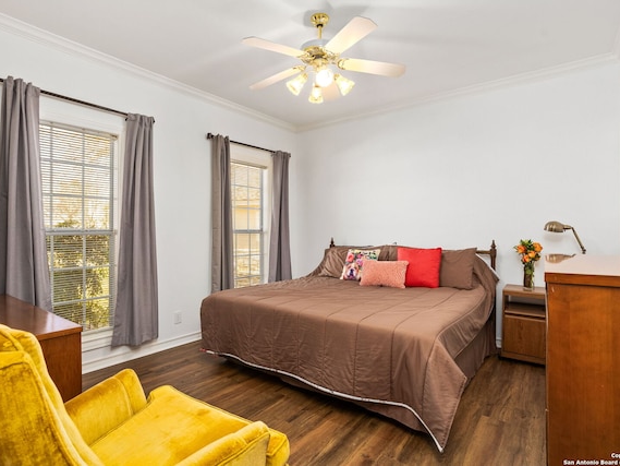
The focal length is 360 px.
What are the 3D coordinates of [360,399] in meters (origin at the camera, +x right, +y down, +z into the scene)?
(0.30, 1.01, 2.15)

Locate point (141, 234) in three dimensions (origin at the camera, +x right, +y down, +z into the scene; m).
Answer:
(-1.52, 0.01, 3.20)

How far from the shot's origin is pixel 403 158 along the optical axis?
4.18 m

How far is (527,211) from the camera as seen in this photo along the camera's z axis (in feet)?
11.3

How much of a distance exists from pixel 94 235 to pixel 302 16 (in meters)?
2.46

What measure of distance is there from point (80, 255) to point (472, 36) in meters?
3.62

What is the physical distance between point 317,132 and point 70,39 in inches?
116

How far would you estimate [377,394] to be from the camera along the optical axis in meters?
2.08

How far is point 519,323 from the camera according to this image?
307 cm

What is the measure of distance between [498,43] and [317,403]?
3043mm

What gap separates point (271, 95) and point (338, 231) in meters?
1.87

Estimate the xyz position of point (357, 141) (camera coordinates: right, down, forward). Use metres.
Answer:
(0.61, -1.17, 4.55)

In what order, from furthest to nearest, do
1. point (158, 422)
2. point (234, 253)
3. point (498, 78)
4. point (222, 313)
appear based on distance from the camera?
1. point (234, 253)
2. point (498, 78)
3. point (222, 313)
4. point (158, 422)

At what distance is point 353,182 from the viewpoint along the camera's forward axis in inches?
181

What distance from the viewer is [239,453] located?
39.8 inches

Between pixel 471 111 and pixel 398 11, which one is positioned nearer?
pixel 398 11

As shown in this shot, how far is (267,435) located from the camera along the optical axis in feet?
3.59

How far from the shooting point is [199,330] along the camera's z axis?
388 centimetres

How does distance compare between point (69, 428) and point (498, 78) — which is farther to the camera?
point (498, 78)

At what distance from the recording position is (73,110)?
2.91m

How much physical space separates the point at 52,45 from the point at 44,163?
91cm

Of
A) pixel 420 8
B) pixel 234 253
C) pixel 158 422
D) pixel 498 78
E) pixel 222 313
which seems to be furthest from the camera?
pixel 234 253

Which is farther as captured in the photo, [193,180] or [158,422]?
[193,180]
